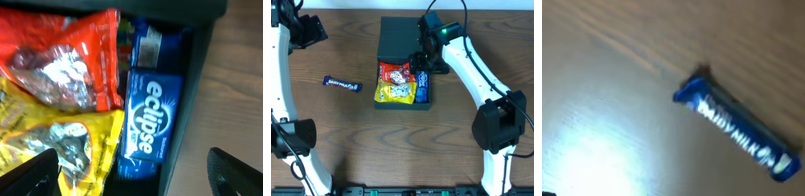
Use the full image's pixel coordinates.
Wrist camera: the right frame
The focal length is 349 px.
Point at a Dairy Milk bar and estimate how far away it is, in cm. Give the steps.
Position in the image: (736, 124)
Edge pixels: (684, 82), (798, 172)
Apparent size = sqrt((798 - 684)**2 + (172 - 82)**2) = 145 px
Actual size ~ 14.5 cm
Depth = focal length * actual size / apparent size = 349 * 14.5 / 145 = 34.9 cm
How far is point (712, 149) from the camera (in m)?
0.364
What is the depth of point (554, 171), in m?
0.358
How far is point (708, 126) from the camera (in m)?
0.361
